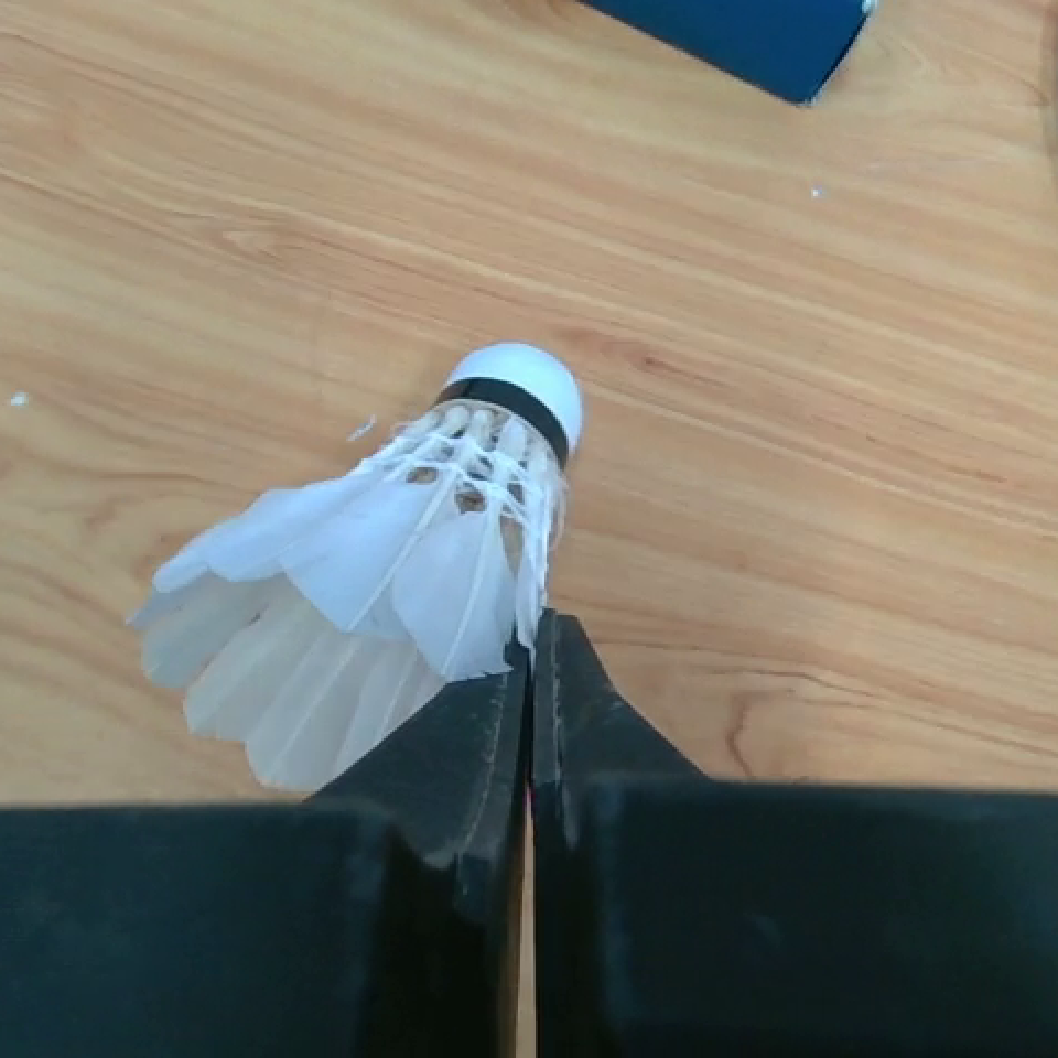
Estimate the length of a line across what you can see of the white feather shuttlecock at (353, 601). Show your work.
Real span ≈ 7.2 cm
Edge pixels: (186, 713), (567, 459)
Span in pixels = √((567 - 186)² + (713 - 459)²) = 458 px
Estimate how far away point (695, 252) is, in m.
0.216
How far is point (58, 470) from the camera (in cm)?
17.4
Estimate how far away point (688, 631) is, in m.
0.189
